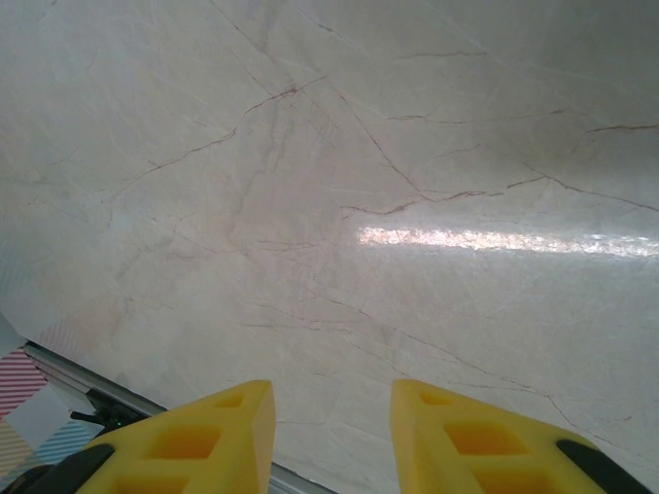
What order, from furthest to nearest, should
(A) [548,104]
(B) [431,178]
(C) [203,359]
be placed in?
1. (C) [203,359]
2. (B) [431,178]
3. (A) [548,104]

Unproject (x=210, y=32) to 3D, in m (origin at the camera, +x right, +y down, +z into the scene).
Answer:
(-0.040, -0.076, 0.141)

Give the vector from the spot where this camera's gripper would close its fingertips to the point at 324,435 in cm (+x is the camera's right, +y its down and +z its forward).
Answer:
(-0.1, 8.5, 16.4)

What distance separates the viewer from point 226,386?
0.982 ft

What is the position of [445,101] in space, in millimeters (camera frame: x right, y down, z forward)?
(34, -41, 113)

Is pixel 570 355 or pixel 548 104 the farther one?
pixel 570 355

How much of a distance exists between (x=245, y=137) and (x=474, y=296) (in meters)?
0.105

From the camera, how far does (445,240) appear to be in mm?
136

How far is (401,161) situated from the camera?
12.9cm

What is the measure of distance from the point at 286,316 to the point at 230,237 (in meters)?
0.050

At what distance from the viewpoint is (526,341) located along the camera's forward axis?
0.140m

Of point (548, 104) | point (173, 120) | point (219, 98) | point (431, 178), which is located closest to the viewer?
point (548, 104)

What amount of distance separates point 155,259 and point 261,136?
0.446ft

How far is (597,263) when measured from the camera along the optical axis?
114 millimetres

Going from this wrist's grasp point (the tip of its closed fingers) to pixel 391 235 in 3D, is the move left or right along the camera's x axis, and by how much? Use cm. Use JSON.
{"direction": "right", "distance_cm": 2.3}

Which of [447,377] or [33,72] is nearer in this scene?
[447,377]

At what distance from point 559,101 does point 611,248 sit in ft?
0.142

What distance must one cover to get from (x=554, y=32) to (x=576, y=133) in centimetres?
2.5

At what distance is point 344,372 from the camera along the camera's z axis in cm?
20.8

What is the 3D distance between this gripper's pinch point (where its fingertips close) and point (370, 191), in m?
0.075

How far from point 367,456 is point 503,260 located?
0.169 m

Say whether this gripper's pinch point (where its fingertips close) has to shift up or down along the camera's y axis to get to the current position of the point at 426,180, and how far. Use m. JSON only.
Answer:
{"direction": "up", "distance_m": 0.057}

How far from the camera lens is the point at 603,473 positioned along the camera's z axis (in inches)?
2.15

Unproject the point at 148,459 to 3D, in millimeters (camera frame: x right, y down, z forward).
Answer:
(-26, 31, 59)

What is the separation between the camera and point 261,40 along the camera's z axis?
13.3 cm

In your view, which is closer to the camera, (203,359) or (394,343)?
(394,343)

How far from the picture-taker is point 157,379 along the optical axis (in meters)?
0.376
